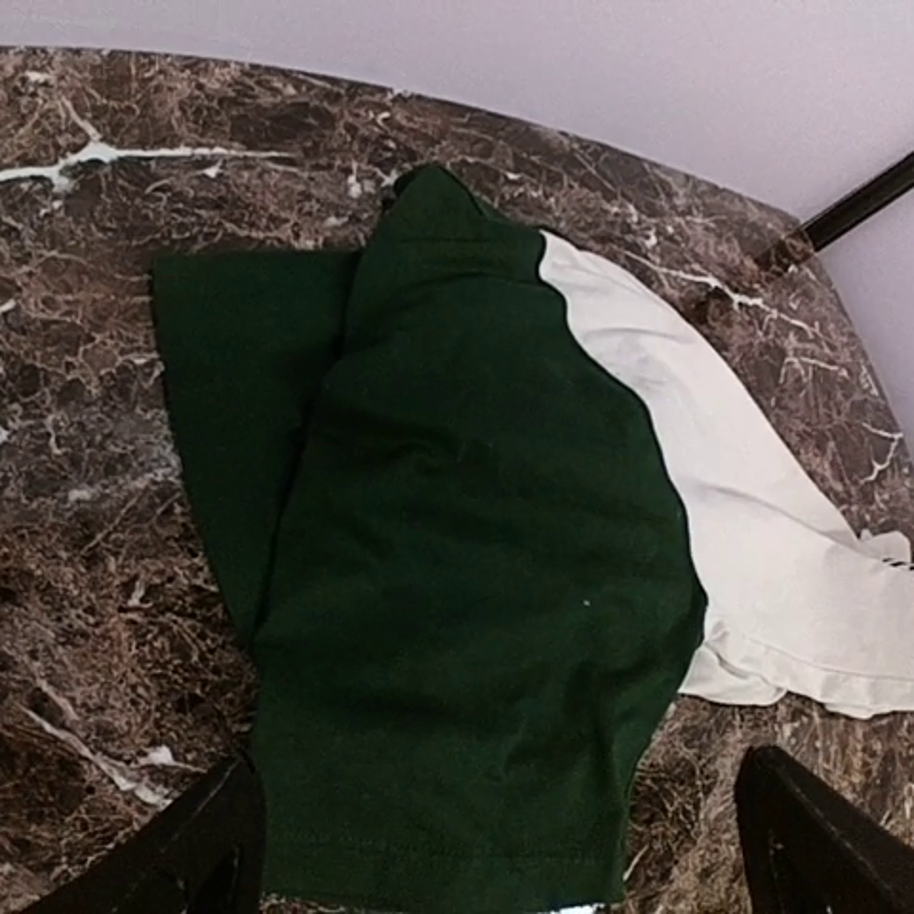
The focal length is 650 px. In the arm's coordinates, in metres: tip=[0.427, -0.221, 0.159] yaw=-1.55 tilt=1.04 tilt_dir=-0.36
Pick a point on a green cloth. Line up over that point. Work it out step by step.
Green cloth: pixel (438, 509)
Where the gripper would land: (270, 784)
Gap right in the image ≈ 0.054 m
Gap up in the image ≈ 0.108 m
Image right, in the arm's axes = (cos(yaw), sin(yaw)) = (cos(-1.55), sin(-1.55)) = (0.021, -1.000)
Image up, in the arm's axes = (-sin(yaw), cos(yaw)) = (1.000, 0.021)
Move = gap right × image right + gap up × image up = 0.054 × (0.021, -1.000) + 0.108 × (1.000, 0.021) = (0.109, -0.052) m
New position = tip + move = (0.427, -0.221) + (0.109, -0.052) = (0.536, -0.273) m
Length of the move = √(0.109² + (-0.052)²) = 0.121 m
Lined up before moving (within 0.02 m)? 0.121 ≥ 0.02, so no
